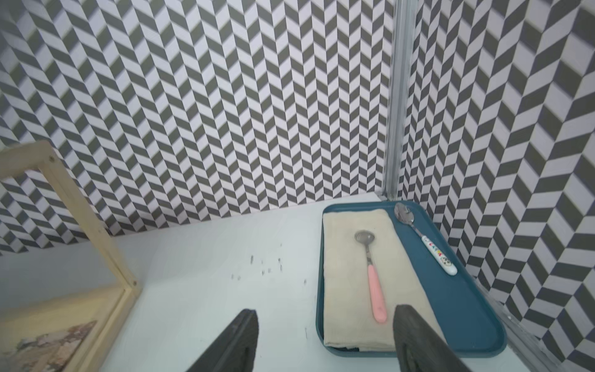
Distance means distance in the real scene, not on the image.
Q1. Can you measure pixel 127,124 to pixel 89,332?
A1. 353 mm

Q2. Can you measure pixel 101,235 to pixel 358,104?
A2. 523 mm

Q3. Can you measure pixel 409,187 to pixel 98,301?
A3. 628 mm

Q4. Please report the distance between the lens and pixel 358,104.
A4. 491 mm

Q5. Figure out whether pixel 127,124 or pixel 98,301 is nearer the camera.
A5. Pixel 98,301

